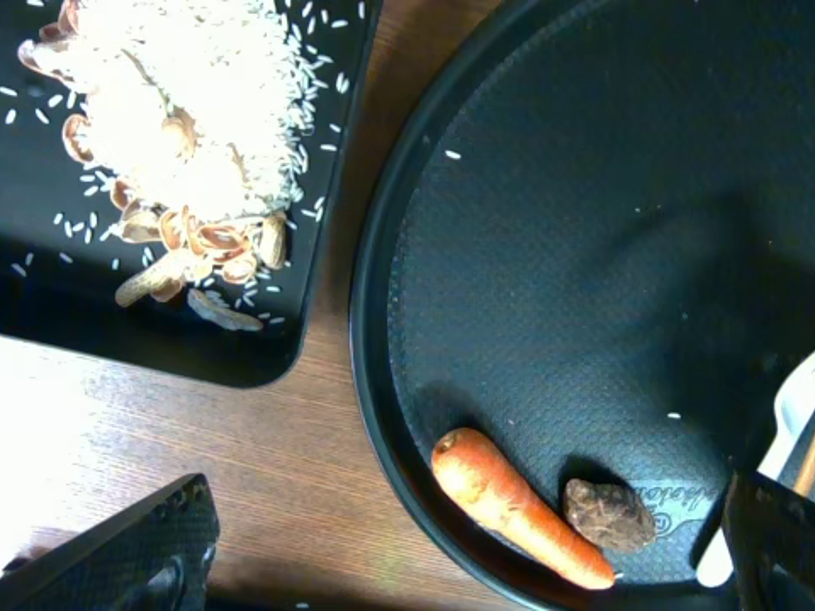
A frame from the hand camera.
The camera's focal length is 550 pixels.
Which side of the carrot located at column 479, row 477, left or right in the camera view, faces away from the fork located at column 807, row 382?
Answer: left
Which gripper side, right or left, should face away from the fork located at column 807, row 382 for a sideways push, as the camera sees it?
Answer: left
